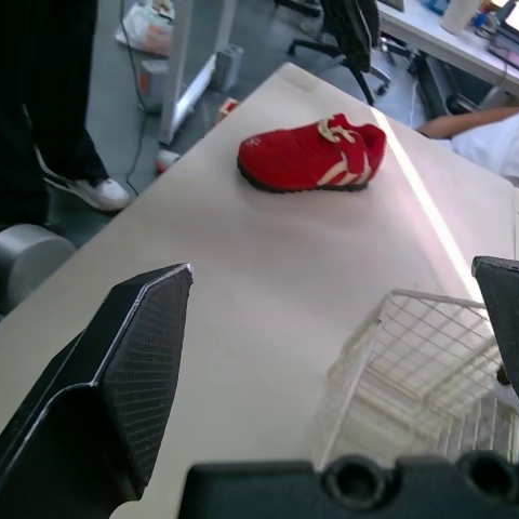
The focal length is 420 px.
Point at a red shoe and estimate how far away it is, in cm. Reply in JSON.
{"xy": [328, 156], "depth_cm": 42.3}
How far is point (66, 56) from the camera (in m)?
0.852
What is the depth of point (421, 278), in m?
0.422
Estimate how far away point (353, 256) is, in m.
0.407
